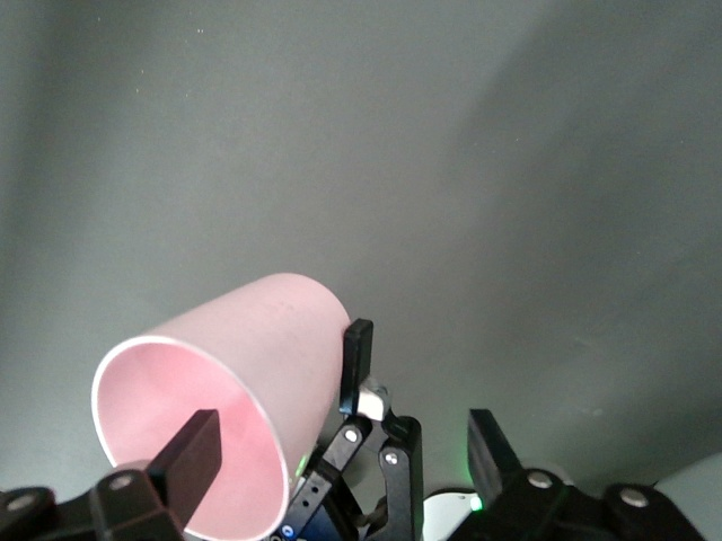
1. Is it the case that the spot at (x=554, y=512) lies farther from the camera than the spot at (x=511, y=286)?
No.
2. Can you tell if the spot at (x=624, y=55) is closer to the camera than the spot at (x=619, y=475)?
Yes.
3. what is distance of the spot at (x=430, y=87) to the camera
Roughly 453 mm.
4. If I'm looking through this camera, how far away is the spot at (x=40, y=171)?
Depth: 546 mm.
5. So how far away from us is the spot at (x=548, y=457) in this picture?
Maybe 720 mm.
